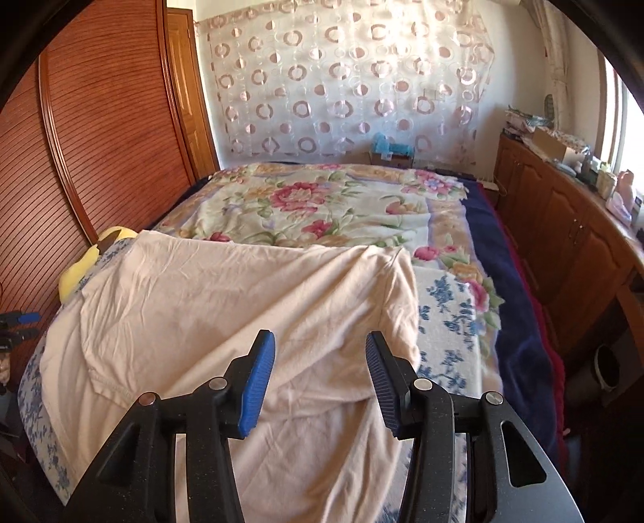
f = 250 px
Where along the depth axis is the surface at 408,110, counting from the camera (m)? Depth: 1.451 m.
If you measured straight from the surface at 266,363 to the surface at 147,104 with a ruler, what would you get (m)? About 1.286 m apart.
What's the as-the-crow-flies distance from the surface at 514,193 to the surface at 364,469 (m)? 1.864 m
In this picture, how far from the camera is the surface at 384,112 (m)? 1.516 m or so.
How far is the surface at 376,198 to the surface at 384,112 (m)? I'd say 1.000 m.
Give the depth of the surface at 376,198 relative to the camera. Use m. The camera is 1.052 m from the surface at 376,198.
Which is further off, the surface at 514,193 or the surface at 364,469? The surface at 514,193 is the more distant one.
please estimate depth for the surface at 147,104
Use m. 0.733 m.
